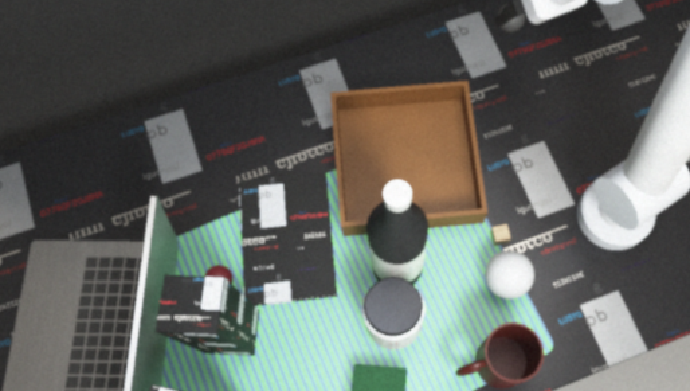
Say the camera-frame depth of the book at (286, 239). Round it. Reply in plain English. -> 0.97 m or so.
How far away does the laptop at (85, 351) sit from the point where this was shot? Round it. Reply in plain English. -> Estimated at 0.94 m.
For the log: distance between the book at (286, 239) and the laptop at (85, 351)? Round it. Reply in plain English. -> Looks like 0.32 m.
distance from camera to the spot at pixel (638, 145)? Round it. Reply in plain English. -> About 0.75 m from the camera.
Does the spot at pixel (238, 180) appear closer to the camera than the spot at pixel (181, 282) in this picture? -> no
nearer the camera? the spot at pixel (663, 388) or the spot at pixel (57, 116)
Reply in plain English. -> Going with the spot at pixel (57, 116).
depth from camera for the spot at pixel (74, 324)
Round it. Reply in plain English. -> 0.95 m or so.
